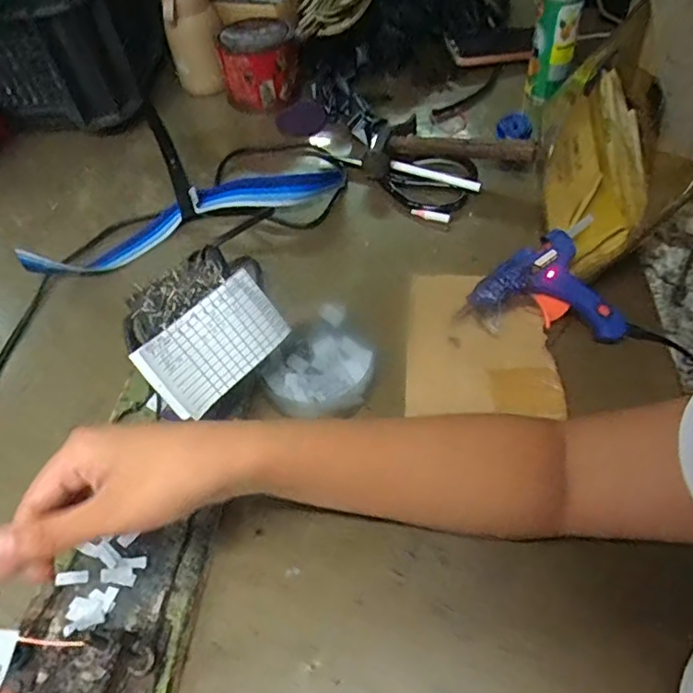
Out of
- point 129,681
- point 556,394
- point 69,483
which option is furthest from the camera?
point 556,394

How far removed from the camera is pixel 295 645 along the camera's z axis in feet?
1.226

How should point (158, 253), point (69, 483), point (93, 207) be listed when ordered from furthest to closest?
point (93, 207)
point (158, 253)
point (69, 483)

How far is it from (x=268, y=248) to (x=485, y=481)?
36.8cm

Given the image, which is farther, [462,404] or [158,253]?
[158,253]

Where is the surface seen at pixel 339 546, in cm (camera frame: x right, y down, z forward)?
(-0.5, 14.2, 41.0)

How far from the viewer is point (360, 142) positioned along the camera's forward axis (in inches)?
27.69

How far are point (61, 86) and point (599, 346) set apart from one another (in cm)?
71.5

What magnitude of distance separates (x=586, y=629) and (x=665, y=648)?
4.4cm

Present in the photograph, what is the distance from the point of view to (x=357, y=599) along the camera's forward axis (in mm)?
390

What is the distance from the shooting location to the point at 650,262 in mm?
564

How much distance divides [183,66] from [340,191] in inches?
13.69

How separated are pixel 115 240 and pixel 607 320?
1.682 ft

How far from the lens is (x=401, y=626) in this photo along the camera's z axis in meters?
0.377

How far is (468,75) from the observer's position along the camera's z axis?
0.783 meters

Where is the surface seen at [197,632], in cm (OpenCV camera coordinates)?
(-9.8, 18.9, 38.4)

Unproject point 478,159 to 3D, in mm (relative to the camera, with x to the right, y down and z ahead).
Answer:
(151, -212, 640)

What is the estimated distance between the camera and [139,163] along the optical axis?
28.99 inches

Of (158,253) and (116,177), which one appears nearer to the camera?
(158,253)

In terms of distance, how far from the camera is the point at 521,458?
33.4 cm

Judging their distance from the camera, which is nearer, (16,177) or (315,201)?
(315,201)

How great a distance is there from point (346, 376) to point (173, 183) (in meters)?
0.380

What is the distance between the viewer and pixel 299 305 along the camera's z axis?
544mm
